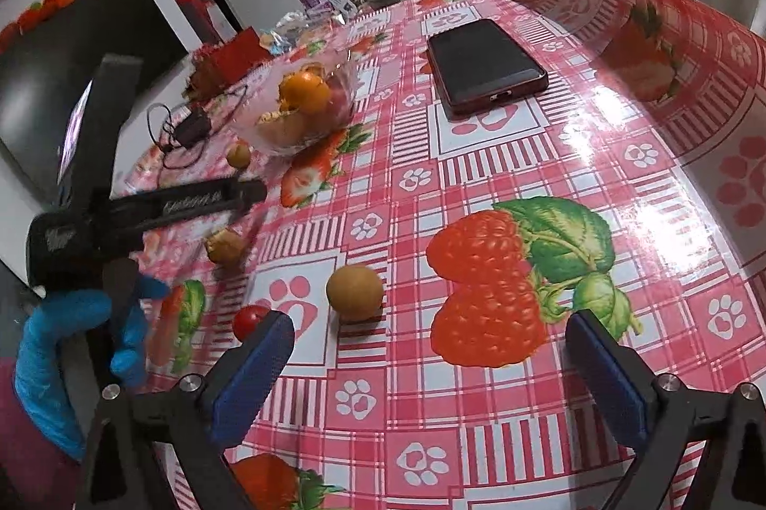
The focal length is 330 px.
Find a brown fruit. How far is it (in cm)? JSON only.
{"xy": [355, 287], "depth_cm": 13.1}
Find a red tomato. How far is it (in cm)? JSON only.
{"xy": [245, 321], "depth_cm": 13.6}
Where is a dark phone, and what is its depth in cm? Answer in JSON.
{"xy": [479, 64], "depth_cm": 23.7}
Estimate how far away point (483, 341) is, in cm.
12.1
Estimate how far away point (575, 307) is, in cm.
11.5
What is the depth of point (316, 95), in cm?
22.4
